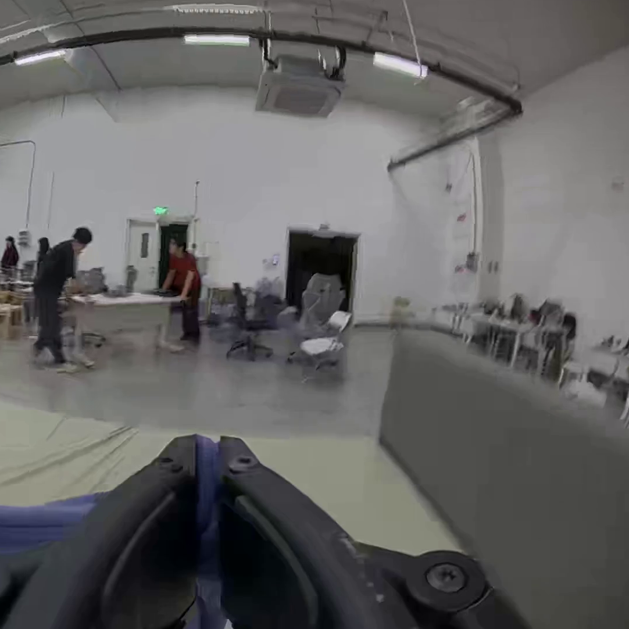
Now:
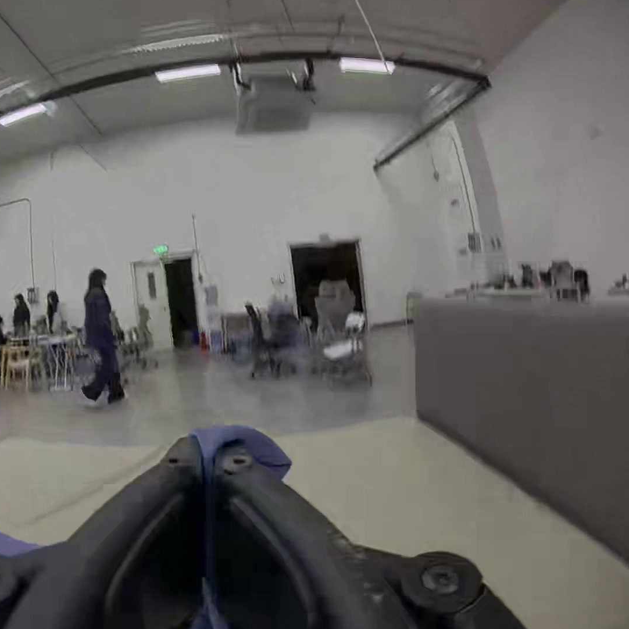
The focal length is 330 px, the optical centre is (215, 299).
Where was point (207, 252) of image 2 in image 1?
[205, 221]
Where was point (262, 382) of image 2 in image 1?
[236, 362]
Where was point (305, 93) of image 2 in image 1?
[332, 81]
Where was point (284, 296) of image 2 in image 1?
[274, 278]
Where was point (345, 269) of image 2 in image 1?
[340, 258]
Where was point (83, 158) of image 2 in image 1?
[95, 108]
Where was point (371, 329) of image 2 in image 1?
[353, 327]
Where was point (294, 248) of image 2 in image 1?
[293, 232]
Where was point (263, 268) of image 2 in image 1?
[259, 247]
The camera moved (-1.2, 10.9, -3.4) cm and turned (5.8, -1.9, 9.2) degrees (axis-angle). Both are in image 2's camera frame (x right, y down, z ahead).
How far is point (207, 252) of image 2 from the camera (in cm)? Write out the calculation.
Match in image 1: (205, 221)
Lens distortion: small
Corrected for the turn = (205, 221) rotated by (-5.8, 1.9, -9.2) degrees = (207, 257)
Parallax in y = 257 - 252 = 5 px, too small to triangulate
Depth by eye ≈ 699.4 cm
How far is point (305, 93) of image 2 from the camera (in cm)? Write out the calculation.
Match in image 1: (332, 81)
Lens distortion: too large to triangulate
Depth by eye ≈ 328.2 cm
